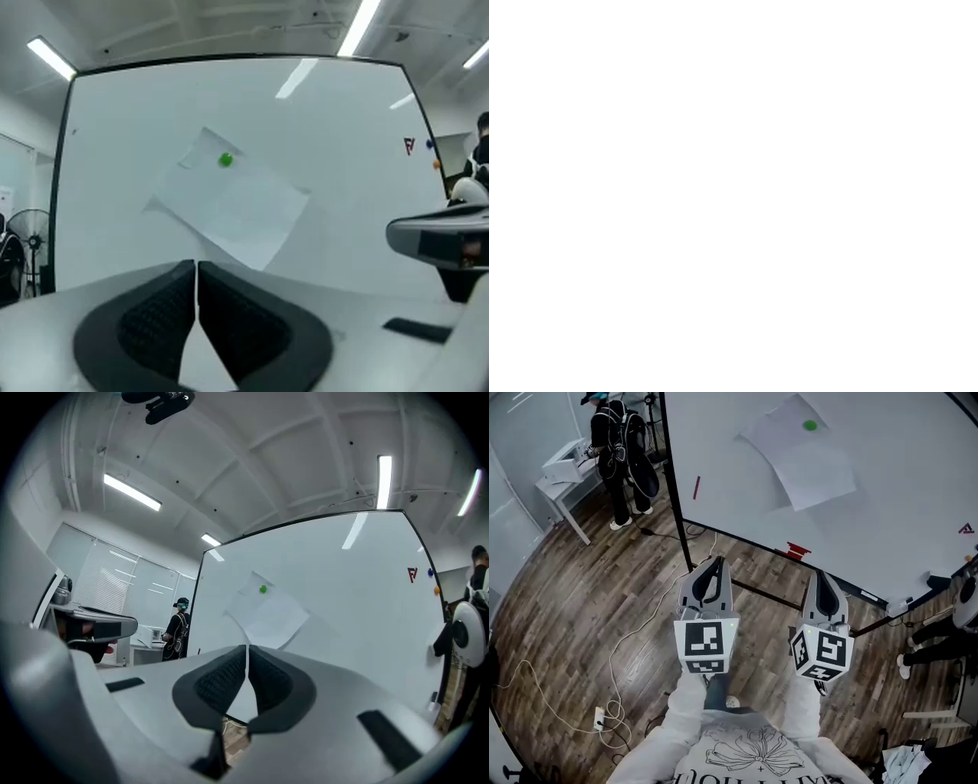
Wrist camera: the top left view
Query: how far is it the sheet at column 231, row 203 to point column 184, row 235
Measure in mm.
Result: roughly 131 millimetres
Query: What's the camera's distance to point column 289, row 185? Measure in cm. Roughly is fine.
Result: roughly 52 centimetres
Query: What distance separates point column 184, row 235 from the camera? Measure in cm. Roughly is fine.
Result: roughly 47 centimetres
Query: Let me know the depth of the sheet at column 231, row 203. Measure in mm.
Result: roughly 492 millimetres
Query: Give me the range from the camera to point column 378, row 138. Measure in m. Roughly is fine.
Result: roughly 0.59 metres
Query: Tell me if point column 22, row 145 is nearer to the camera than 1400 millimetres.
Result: no
